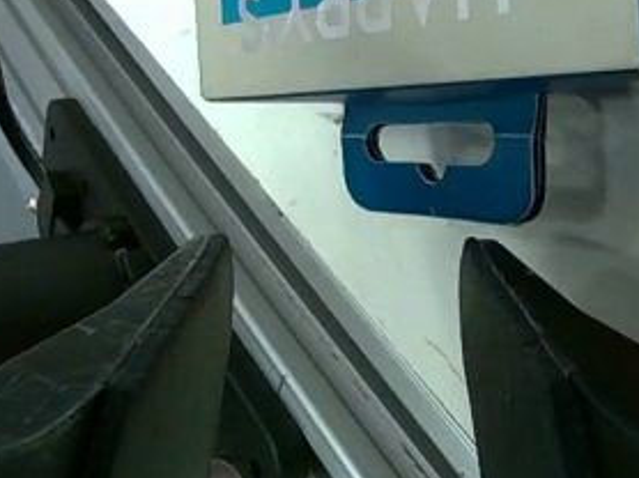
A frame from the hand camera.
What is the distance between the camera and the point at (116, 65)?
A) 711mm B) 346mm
B

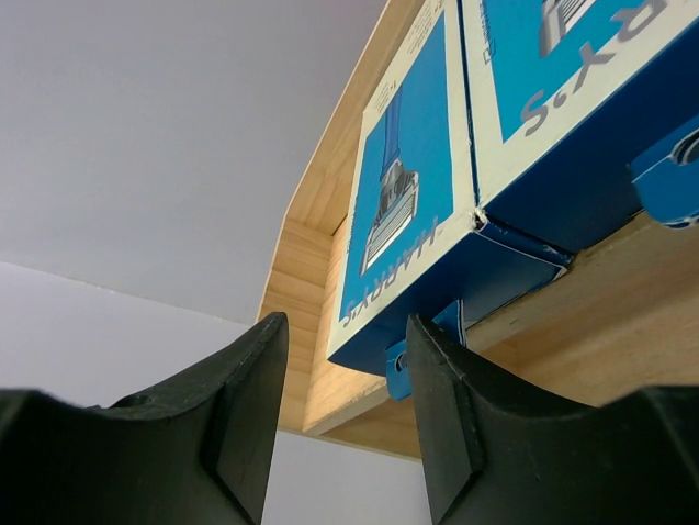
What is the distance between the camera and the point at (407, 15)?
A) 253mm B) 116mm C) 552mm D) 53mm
A

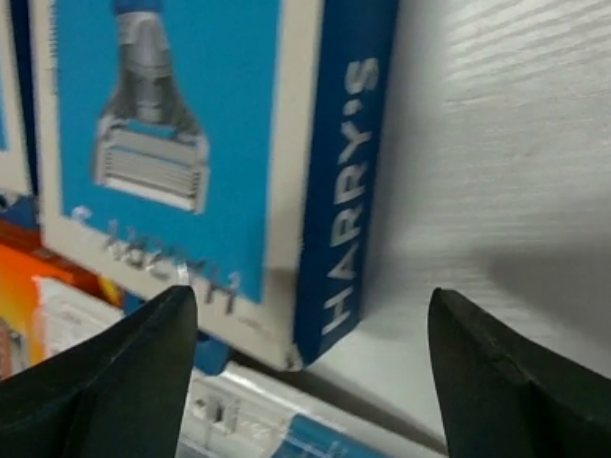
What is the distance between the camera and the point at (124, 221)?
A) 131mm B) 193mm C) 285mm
B

